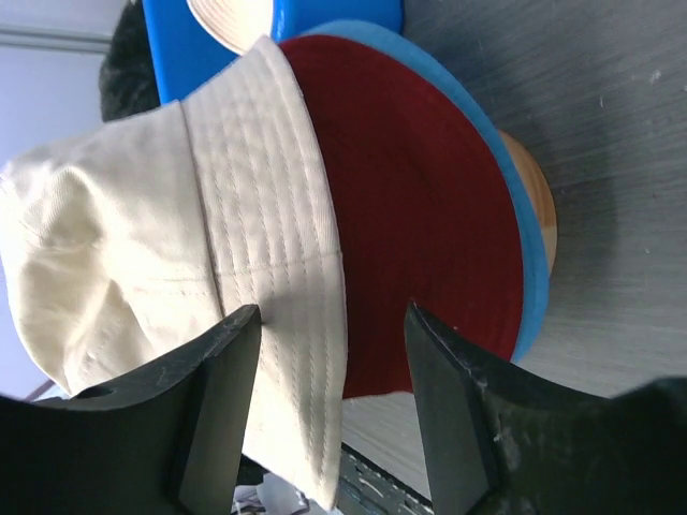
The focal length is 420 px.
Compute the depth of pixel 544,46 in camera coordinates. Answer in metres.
Approx. 0.246 metres
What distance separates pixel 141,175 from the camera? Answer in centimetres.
Approx. 15.7 centimetres
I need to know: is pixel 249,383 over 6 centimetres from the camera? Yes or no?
Yes
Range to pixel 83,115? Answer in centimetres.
Approx. 82.2 centimetres
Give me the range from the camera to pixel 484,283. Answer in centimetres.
Approx. 19.2 centimetres
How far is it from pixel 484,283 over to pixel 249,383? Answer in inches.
Approx. 4.6 inches
